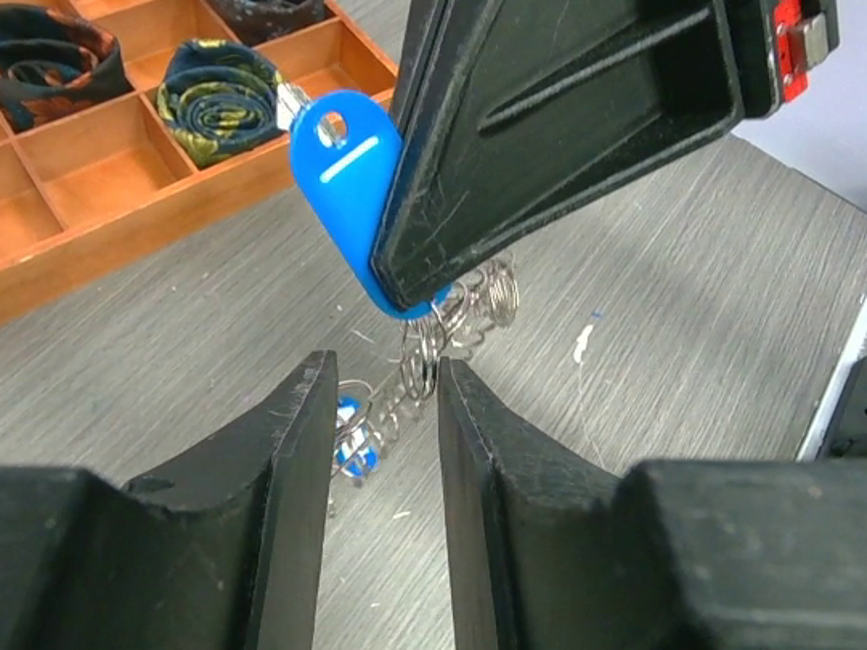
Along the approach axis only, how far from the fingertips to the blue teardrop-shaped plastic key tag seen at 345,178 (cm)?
0.7 cm
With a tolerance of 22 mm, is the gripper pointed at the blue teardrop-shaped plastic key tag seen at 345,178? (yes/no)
no
